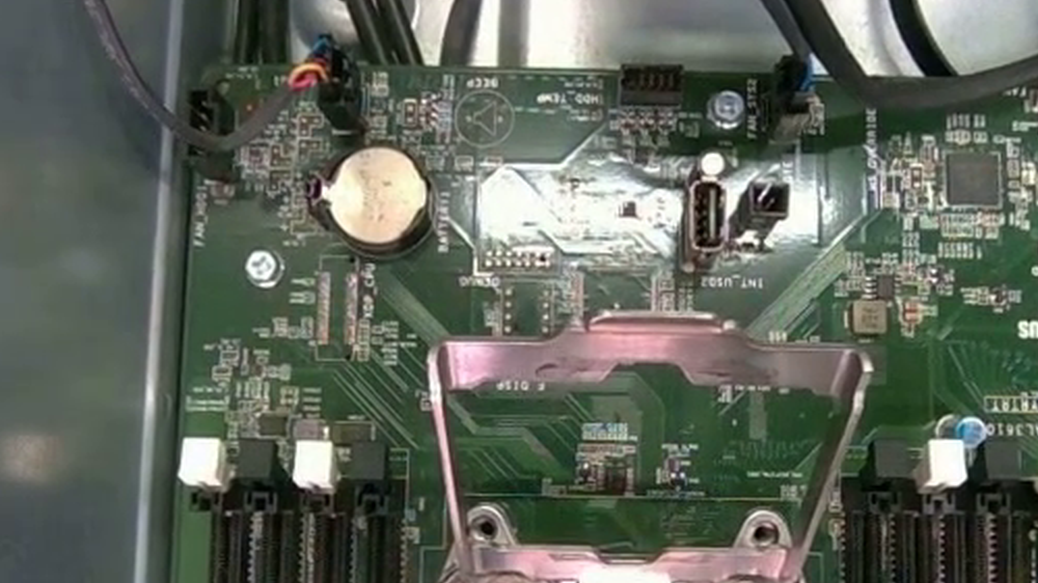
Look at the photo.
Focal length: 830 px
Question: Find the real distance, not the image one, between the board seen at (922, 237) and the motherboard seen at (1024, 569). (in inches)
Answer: It comes to 2.7 inches.

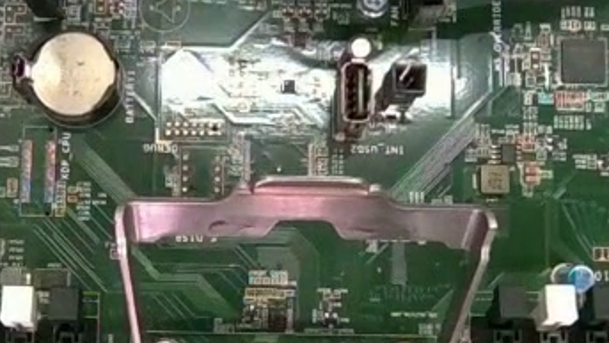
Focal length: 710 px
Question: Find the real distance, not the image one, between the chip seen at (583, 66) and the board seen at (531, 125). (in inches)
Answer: It comes to 0.8 inches.

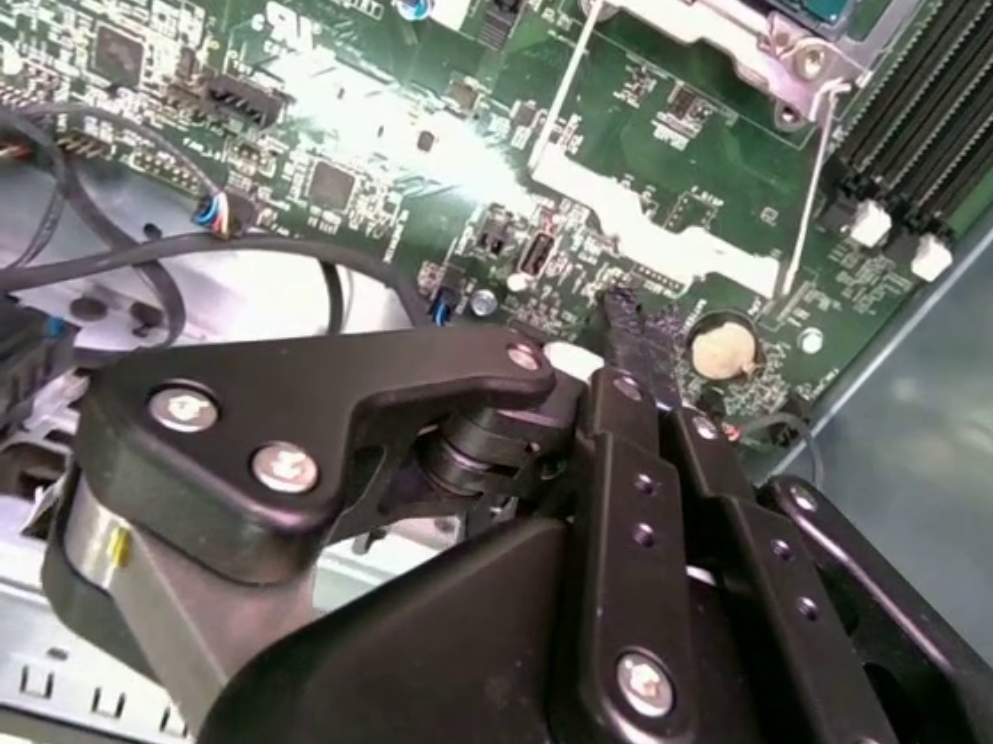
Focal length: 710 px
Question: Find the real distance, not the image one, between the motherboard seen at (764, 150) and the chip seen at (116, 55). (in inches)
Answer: It comes to 6.6 inches.

